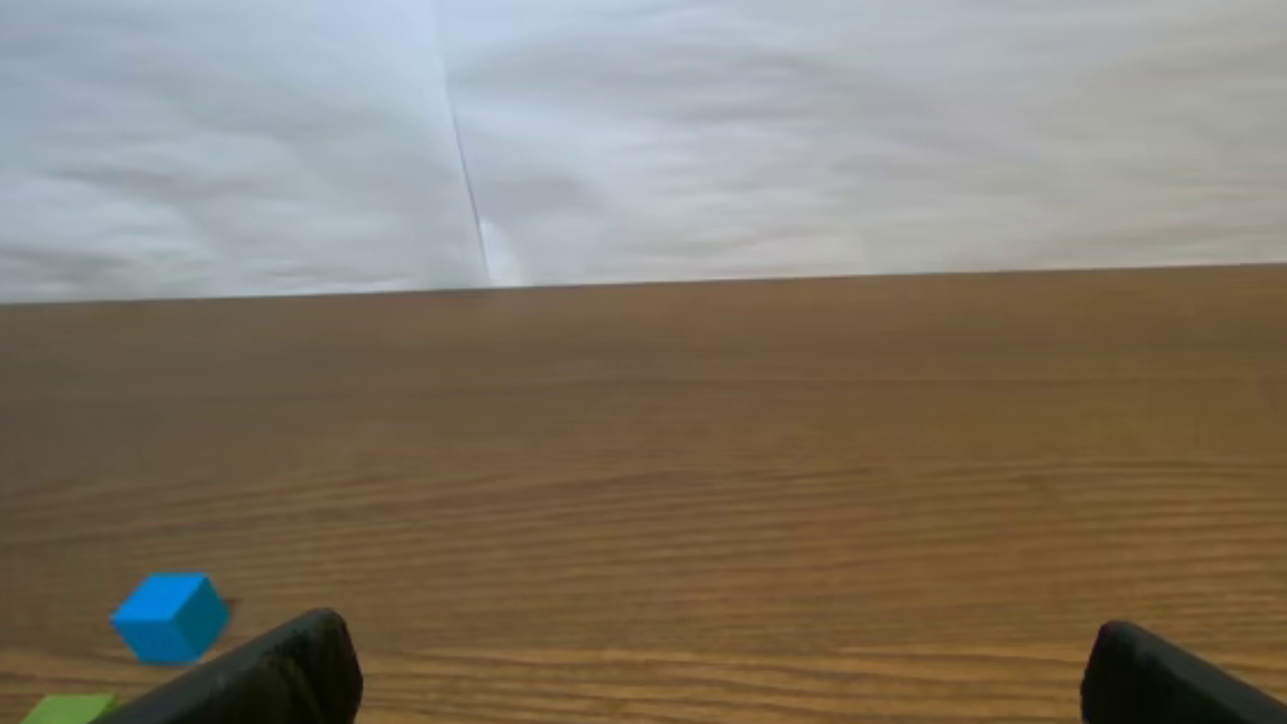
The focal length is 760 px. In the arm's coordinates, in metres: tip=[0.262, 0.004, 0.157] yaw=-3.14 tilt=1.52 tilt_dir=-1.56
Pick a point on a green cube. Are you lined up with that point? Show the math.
Green cube: at (59, 713)
Spot straight below the gripper: below the picture
Gap right in the picture ≈ -0.244 m
Gap up in the picture ≈ 0.103 m
Picture right, in the arm's axes = (cos(yaw), sin(yaw)) = (cos(-3.14), sin(-3.14)) = (-1.000, -0.002)
Picture up, in the arm's axes = (-sin(yaw), cos(yaw)) = (0.002, -1.000)
Move = gap right × picture right + gap up × picture up = -0.244 × (-1.000, -0.002) + 0.103 × (0.002, -1.000) = (0.244, -0.103) m
Target = tip + move = (0.262, 0.004) + (0.244, -0.103) = (0.506, -0.099) m
Length of the move = √(0.244² + (-0.103)²) = 0.265 m
Lined up (within 0.02 m)? 0.265 ≥ 0.02, so no
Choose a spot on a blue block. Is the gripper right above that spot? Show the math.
Blue block: at (168, 620)
Spot straight below the gripper: below the picture
Gap right in the picture ≈ -0.236 m
Gap up in the picture ≈ 0.149 m
Picture right, in the arm's axes = (cos(yaw), sin(yaw)) = (cos(-3.14), sin(-3.14)) = (-1.000, -0.002)
Picture up, in the arm's axes = (-sin(yaw), cos(yaw)) = (0.002, -1.000)
Move = gap right × picture right + gap up × picture up = -0.236 × (-1.000, -0.002) + 0.149 × (0.002, -1.000) = (0.236, -0.149) m
Target = tip + move = (0.262, 0.004) + (0.236, -0.149) = (0.498, -0.145) m
Length of the move = √(0.236² + (-0.149)²) = 0.279 m
Lined up (within 0.02 m)? 0.279 ≥ 0.02, so no
